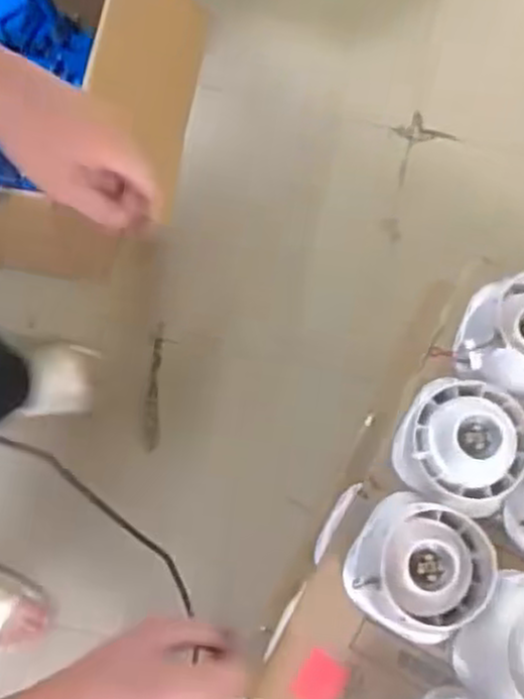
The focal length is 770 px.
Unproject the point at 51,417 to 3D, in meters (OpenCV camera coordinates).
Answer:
(-0.344, 0.111, 1.259)

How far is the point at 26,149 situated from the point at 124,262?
846 millimetres

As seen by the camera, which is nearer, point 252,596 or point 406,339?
point 252,596

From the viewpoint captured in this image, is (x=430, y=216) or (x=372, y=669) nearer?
(x=372, y=669)

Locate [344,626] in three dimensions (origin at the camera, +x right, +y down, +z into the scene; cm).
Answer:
(8.8, 29.5, 80.3)

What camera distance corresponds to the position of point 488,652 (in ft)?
2.435

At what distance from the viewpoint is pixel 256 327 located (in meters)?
1.344

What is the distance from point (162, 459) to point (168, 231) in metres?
0.386

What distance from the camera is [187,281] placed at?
1.332 m

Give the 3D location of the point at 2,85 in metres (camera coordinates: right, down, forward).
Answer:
(-0.148, -0.151, 0.447)

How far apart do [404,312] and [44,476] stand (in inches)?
26.98

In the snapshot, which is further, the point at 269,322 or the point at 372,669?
the point at 269,322

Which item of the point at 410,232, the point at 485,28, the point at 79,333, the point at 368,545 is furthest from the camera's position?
the point at 485,28

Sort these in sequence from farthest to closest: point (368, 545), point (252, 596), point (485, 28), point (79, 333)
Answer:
point (485, 28) → point (79, 333) → point (252, 596) → point (368, 545)

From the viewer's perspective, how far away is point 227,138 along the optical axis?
4.557 feet

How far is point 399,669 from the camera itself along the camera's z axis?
0.790 m

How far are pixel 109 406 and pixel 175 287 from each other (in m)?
0.233

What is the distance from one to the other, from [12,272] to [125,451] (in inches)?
13.47

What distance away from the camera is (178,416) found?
4.252 ft

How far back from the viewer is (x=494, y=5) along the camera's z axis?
1.605 meters

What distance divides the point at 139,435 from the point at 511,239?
792mm

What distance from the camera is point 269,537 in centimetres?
120.5

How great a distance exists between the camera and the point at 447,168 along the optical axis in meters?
1.459
